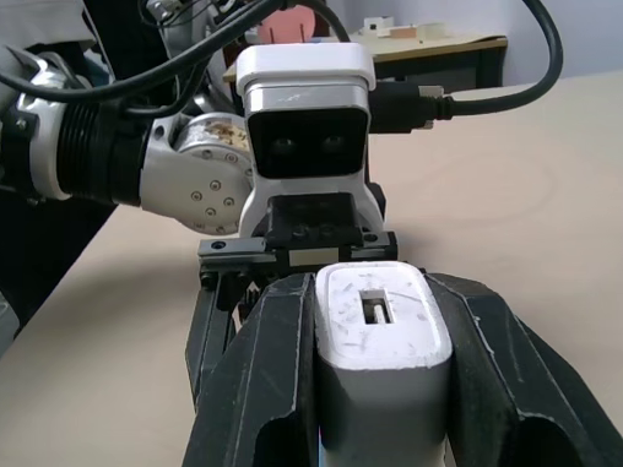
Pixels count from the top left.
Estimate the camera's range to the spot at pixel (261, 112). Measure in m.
0.160
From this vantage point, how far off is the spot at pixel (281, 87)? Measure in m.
0.162
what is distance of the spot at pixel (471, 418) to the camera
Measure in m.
0.066
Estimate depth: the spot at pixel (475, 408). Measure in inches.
2.5
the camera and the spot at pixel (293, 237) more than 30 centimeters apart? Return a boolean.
False
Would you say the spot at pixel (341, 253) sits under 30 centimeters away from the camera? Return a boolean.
True
